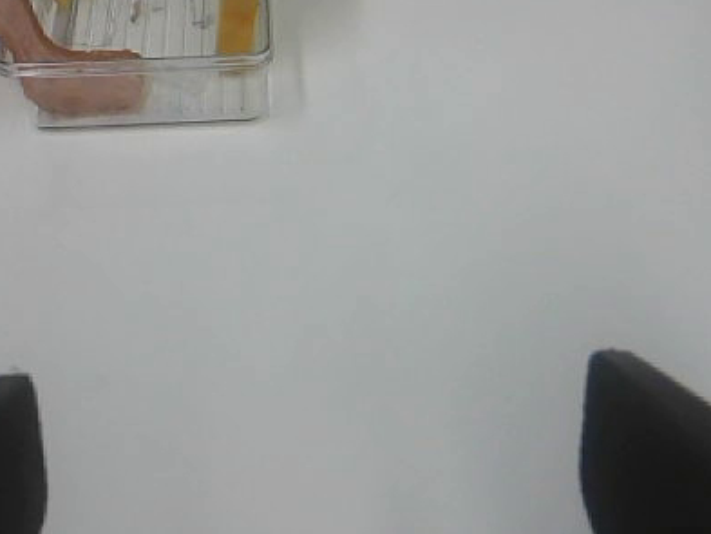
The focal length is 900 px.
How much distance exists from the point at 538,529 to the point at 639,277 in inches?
5.01

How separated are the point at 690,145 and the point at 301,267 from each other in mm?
207

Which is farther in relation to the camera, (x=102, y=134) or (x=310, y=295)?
(x=102, y=134)

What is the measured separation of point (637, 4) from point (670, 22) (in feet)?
0.07

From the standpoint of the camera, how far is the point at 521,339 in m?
0.40

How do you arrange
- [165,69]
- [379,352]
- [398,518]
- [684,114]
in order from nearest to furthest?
[398,518], [379,352], [165,69], [684,114]

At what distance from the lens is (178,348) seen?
1.258 ft

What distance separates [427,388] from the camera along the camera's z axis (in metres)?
0.38

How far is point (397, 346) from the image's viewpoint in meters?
0.39

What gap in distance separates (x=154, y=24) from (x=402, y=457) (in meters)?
0.28

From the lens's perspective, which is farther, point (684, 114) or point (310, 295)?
point (684, 114)

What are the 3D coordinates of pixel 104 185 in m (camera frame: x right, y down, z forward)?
(-0.122, -0.039, 0.431)

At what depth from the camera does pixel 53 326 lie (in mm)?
386

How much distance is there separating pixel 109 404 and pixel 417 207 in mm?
167

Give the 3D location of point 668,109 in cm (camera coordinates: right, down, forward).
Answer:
(16.1, -8.2, 47.5)

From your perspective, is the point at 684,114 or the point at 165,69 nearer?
the point at 165,69

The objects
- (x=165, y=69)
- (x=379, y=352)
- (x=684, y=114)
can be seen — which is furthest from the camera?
(x=684, y=114)

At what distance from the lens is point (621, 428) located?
0.11 m

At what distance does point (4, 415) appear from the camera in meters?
0.10

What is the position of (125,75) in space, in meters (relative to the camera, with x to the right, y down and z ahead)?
(-0.110, -0.092, 0.423)

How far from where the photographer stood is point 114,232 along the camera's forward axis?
41.6 centimetres

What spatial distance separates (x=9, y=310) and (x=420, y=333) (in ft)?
0.58

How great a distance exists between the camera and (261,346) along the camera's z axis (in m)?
0.39
